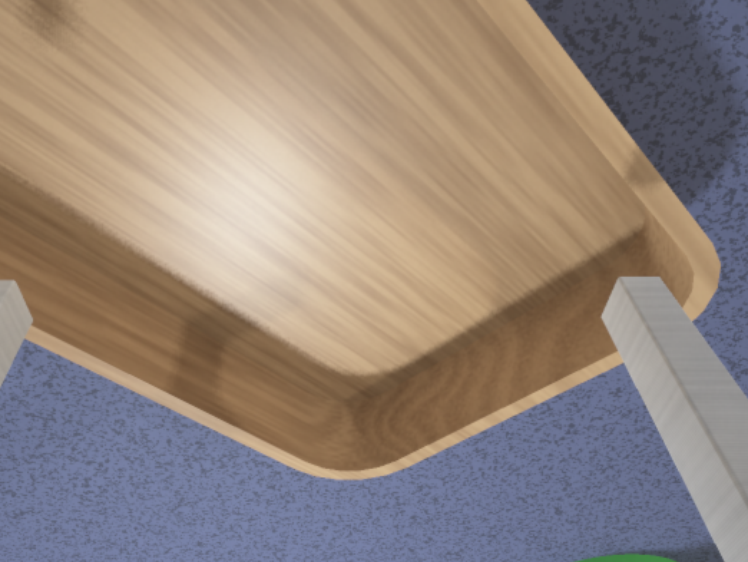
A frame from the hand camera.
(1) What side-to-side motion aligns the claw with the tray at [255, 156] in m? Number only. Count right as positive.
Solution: -0.015
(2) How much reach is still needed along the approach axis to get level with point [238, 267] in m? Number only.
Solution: 0.046
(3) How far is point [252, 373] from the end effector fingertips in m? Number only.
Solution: 0.090
